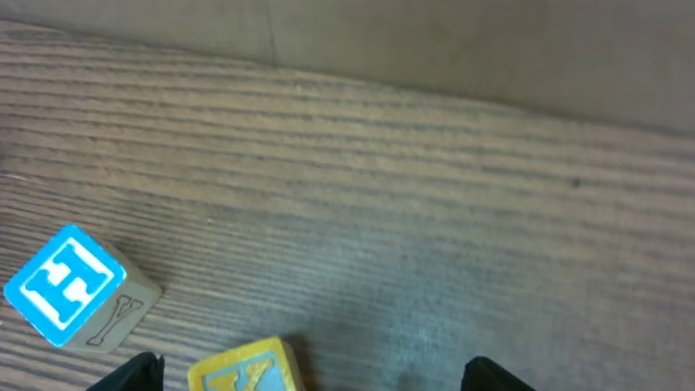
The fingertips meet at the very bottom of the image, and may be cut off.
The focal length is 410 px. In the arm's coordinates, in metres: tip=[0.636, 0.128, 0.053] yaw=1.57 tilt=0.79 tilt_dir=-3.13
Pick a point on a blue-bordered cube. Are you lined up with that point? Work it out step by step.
Blue-bordered cube: at (80, 291)
Where the gripper would land if it went straight down: (327, 378)
Offset right in the picture ≈ -0.078 m
Offset up in the picture ≈ 0.025 m
Picture right, in the arm's axes = (cos(yaw), sin(yaw)) = (cos(1.57), sin(1.57)) = (0.001, 1.000)
Picture up, in the arm's axes = (-sin(yaw), cos(yaw)) = (-1.000, 0.001)
Move = offset right × picture right + offset up × picture up = -0.078 × (0.001, 1.000) + 0.025 × (-1.000, 0.001) = (-0.025, -0.078) m
New position = tip + move = (0.636, 0.128) + (-0.025, -0.078) = (0.611, 0.050) m
Length of the move = √((-0.025)² + (-0.078)²) = 0.082 m
Lined up (within 0.02 m)? 0.082 ≥ 0.02, so no
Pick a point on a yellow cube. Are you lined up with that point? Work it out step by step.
Yellow cube: at (246, 386)
Where the gripper would land if it went straight down: (327, 378)
Offset right in the picture ≈ -0.024 m
Offset up in the picture ≈ -0.002 m
Picture right, in the arm's axes = (cos(yaw), sin(yaw)) = (cos(1.57), sin(1.57)) = (0.001, 1.000)
Picture up, in the arm's axes = (-sin(yaw), cos(yaw)) = (-1.000, 0.001)
Move = offset right × picture right + offset up × picture up = -0.024 × (0.001, 1.000) + (-0.002) × (-1.000, 0.001) = (0.002, -0.024) m
New position = tip + move = (0.636, 0.128) + (0.002, -0.024) = (0.638, 0.104) m
Length of the move = √(0.002² + (-0.024)²) = 0.024 m
Lined up (within 0.02 m)? 0.024 ≥ 0.02, so no
